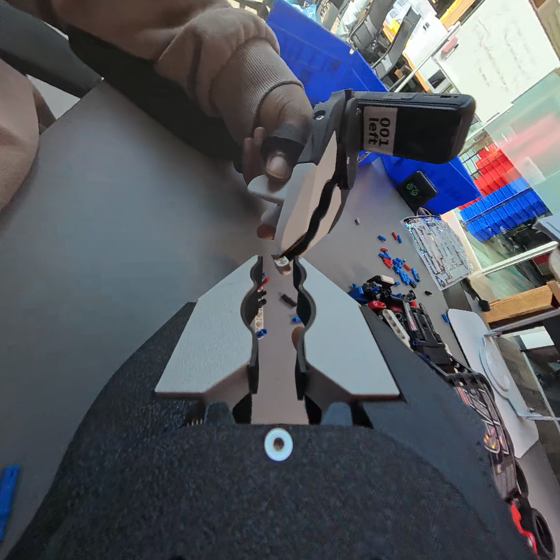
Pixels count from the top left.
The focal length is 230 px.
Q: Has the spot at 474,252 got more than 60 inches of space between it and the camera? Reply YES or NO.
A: YES.
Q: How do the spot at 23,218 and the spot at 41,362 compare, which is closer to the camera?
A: the spot at 41,362
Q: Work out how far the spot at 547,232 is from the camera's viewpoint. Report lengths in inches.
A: Somewhere near 15.0 inches.
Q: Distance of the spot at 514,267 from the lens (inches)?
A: The spot at 514,267 sits about 181.8 inches away.
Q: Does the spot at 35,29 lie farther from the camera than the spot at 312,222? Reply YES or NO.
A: YES.
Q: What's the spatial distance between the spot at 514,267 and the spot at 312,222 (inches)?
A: 251.2 inches or so.
